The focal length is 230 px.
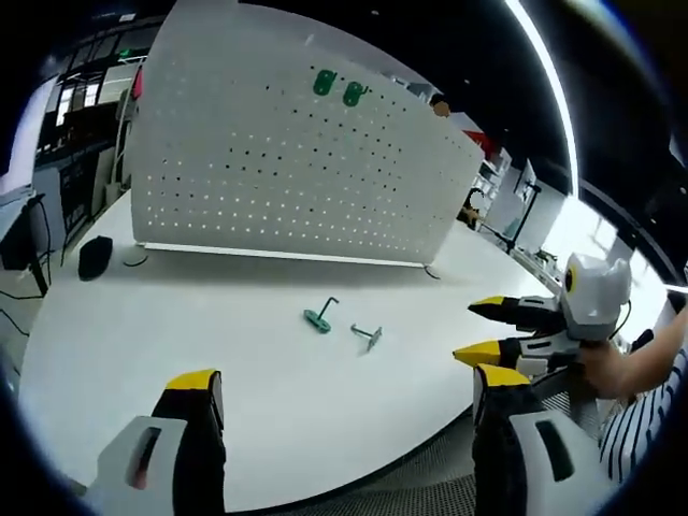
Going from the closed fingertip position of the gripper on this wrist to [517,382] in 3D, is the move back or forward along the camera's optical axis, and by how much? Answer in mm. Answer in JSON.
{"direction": "back", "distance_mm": 53}

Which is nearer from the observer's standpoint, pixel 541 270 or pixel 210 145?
pixel 210 145

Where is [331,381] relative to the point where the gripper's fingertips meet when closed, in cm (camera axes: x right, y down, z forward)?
(-1.4, 8.4, 11.6)

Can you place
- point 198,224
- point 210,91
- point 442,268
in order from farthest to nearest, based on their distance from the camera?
1. point 442,268
2. point 198,224
3. point 210,91

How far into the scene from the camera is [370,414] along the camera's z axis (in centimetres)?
21.5

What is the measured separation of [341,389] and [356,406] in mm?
27

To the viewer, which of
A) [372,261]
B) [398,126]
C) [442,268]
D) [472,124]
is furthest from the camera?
[472,124]

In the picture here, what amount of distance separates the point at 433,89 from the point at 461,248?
7.951 feet

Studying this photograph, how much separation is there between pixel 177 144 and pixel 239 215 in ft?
0.52

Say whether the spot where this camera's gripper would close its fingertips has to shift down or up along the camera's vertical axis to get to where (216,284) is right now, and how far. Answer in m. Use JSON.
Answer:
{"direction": "up", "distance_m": 0.022}

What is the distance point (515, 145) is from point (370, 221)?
15.930 ft

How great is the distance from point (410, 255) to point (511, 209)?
4943 millimetres

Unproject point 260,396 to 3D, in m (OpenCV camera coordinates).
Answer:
(-0.087, 0.134, 0.193)

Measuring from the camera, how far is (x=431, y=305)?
46.0 cm

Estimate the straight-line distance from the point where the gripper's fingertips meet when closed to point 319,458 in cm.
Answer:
13.6

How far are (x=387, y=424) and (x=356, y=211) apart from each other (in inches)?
14.05

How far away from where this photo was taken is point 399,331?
0.35 m

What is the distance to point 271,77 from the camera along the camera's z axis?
227mm

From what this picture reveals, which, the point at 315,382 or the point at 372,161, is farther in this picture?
the point at 372,161

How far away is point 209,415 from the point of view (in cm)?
6.2

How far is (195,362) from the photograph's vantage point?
0.621 ft

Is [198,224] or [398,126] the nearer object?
[198,224]

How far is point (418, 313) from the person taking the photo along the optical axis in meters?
0.42

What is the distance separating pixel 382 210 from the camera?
1.477 feet

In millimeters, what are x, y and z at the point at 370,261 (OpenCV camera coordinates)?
(57, -7, 532)

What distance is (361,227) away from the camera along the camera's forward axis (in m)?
0.46

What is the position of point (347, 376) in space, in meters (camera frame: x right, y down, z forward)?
(0.002, 0.135, 0.253)
